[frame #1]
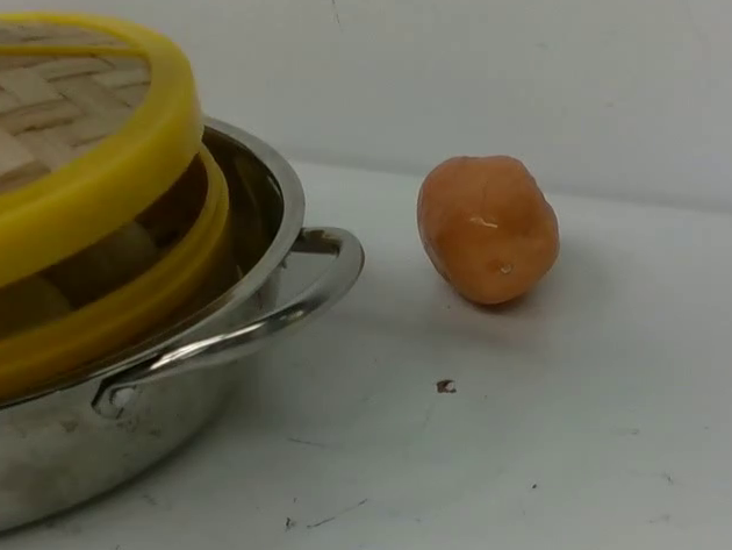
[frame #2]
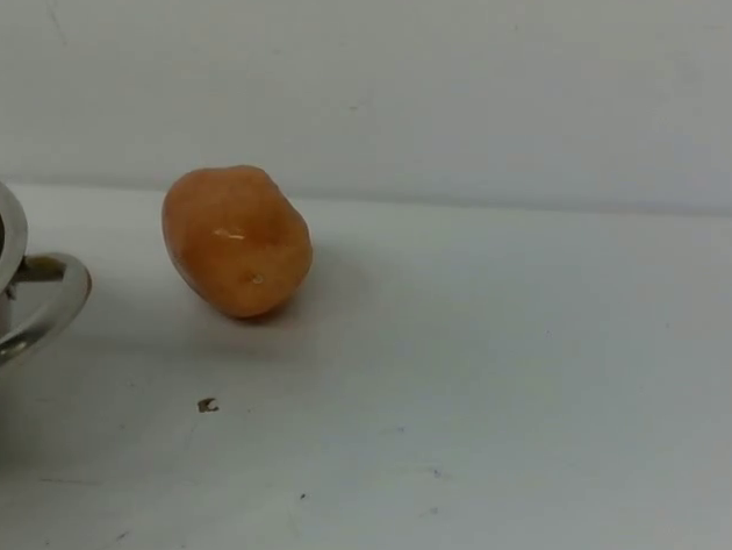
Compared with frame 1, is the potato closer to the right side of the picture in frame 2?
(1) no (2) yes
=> (1) no
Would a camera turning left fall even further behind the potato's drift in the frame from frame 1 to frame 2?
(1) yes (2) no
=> (2) no
